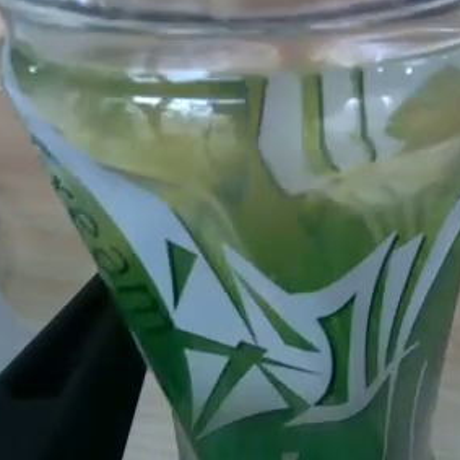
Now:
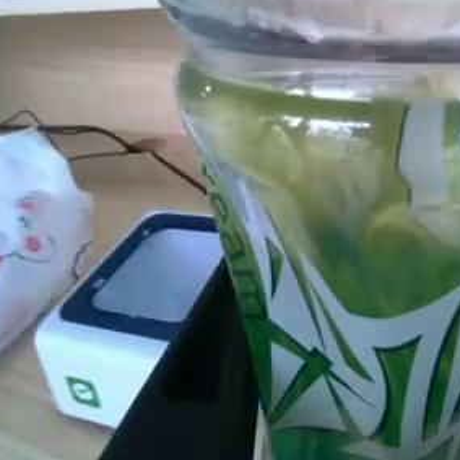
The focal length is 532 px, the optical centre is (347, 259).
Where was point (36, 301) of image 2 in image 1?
out of view
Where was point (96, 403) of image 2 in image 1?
out of view
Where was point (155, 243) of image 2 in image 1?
out of view
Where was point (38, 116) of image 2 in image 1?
out of view
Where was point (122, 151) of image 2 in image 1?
out of view
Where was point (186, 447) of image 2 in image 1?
on the gripper
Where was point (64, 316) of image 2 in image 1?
out of view
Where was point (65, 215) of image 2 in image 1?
out of view
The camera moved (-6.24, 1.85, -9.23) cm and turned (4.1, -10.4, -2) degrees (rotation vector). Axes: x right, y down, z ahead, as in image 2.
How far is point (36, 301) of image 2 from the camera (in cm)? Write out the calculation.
Match in image 1: out of view, so can't triangulate
Depth ≈ 35.2 cm
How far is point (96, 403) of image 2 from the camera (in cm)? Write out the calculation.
Match in image 1: out of view, so can't triangulate
Depth ≈ 26.1 cm
